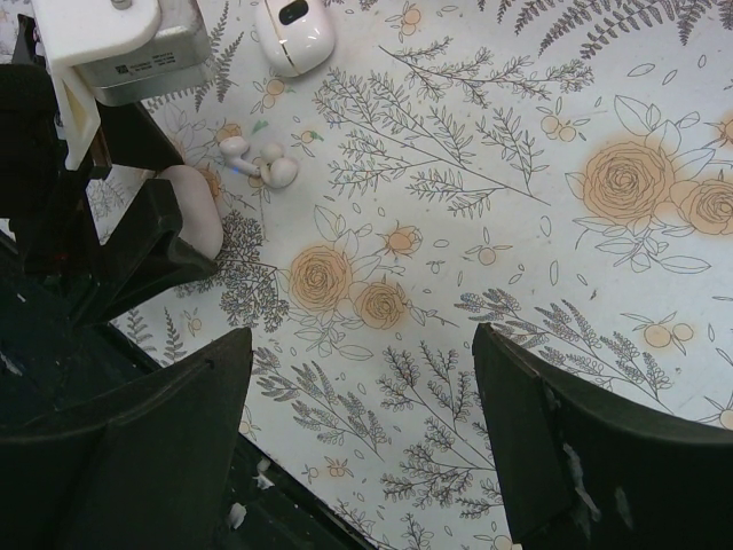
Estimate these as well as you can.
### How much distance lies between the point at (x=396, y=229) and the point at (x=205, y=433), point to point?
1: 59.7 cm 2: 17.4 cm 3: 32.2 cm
2

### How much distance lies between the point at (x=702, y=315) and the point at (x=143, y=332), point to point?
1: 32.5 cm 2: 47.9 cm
1

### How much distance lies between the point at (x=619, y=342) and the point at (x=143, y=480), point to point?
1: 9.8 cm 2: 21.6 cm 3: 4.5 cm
2

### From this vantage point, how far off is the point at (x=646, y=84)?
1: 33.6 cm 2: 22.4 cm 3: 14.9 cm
2

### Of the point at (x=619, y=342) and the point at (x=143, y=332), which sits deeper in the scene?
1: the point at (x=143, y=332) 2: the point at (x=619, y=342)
1

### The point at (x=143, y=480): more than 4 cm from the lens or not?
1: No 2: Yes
2

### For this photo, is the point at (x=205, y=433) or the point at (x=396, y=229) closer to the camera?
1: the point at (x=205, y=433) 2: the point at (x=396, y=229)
1

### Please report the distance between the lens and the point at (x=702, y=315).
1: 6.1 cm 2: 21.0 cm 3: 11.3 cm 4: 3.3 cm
2

